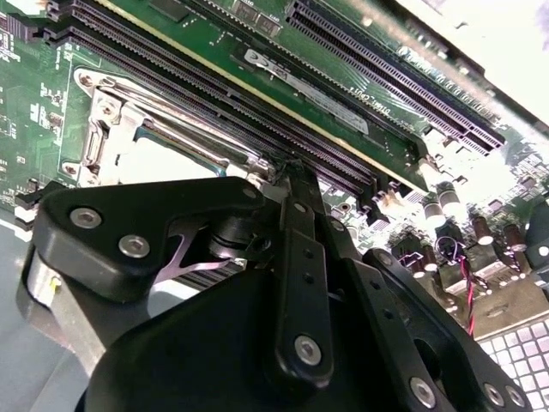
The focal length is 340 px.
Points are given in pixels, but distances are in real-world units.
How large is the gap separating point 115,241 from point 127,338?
0.022 metres

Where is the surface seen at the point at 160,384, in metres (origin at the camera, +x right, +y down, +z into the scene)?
(-0.018, 0.029, 0.054)

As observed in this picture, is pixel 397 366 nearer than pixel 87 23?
Yes

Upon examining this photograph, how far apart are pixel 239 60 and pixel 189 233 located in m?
0.053

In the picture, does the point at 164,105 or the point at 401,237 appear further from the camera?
the point at 401,237

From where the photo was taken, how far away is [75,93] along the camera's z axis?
14.4cm

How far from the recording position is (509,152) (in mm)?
135

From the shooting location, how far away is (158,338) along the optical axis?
6.1 cm

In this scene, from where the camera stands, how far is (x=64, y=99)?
14.7 centimetres

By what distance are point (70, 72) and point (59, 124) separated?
0.030m

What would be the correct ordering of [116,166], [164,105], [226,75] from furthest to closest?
[116,166] > [164,105] > [226,75]

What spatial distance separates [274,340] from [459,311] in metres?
0.150

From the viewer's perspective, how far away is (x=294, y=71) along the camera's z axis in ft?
0.376

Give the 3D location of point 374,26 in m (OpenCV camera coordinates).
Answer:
(0.033, -0.058, 0.110)

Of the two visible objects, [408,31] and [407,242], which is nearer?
[408,31]

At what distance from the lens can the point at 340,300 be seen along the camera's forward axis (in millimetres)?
93

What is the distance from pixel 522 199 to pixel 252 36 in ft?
0.443

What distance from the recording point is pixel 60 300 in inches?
2.88

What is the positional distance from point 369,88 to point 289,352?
0.326ft

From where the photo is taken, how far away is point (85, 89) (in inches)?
5.51

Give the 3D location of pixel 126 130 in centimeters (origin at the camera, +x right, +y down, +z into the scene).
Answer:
(-6.3, -3.1, 14.5)

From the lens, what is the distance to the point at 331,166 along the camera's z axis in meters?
0.150

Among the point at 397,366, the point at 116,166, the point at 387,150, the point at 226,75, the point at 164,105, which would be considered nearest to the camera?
the point at 397,366
